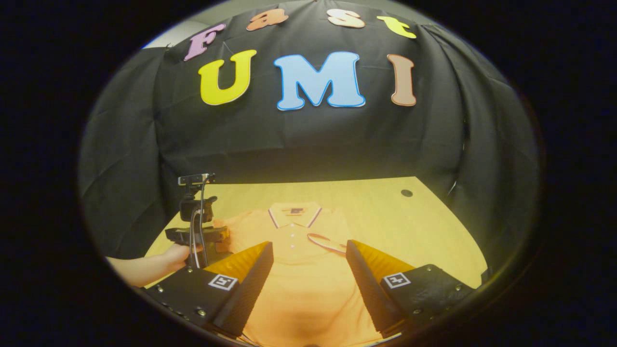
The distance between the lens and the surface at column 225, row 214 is 45.6 cm.
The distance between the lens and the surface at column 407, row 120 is 54.3 cm.
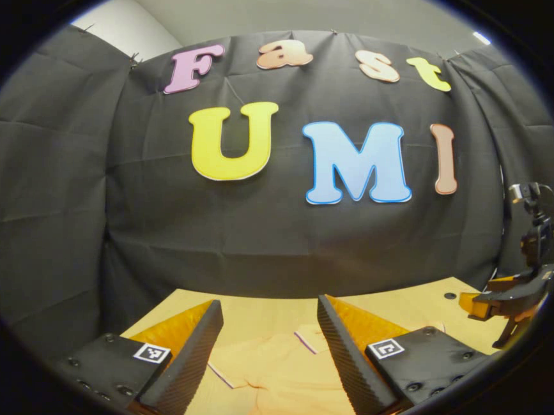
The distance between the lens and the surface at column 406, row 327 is 37.7 cm.
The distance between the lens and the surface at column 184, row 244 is 67.5 cm.
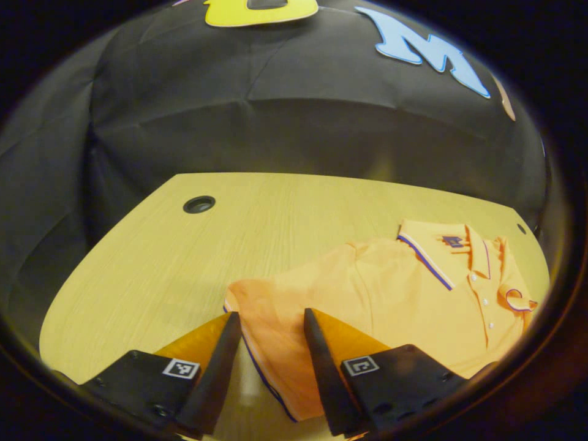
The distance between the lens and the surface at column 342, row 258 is 20.4 cm.
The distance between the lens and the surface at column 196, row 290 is 15.4 cm.
